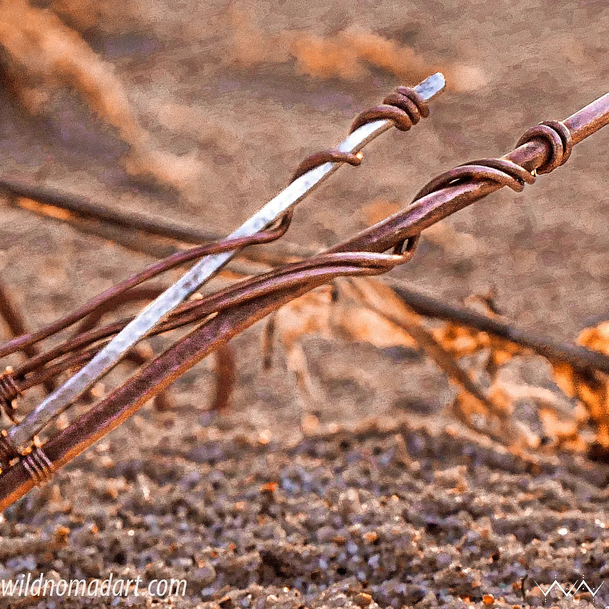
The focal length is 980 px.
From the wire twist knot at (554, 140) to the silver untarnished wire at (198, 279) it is 1.3 in.
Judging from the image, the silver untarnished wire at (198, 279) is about 2.0 in long.
